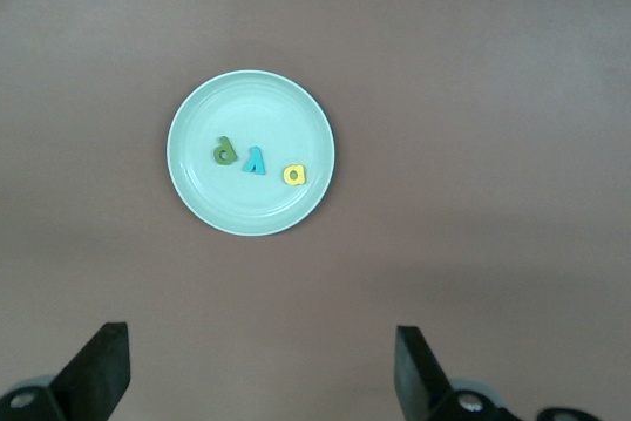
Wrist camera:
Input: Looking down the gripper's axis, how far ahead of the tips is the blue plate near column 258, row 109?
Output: 0.396 m
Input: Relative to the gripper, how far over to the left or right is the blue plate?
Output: 0.031 m left
